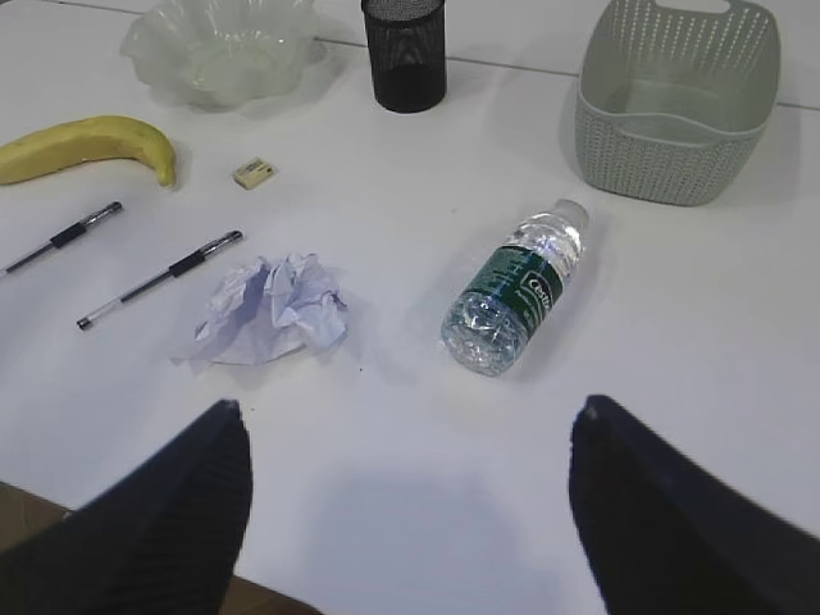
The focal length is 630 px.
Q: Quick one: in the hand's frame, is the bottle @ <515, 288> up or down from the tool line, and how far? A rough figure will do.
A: down: 4 in
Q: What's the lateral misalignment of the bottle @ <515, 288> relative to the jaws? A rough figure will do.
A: right: 3 in
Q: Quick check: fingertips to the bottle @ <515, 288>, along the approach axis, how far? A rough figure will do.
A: 12 in
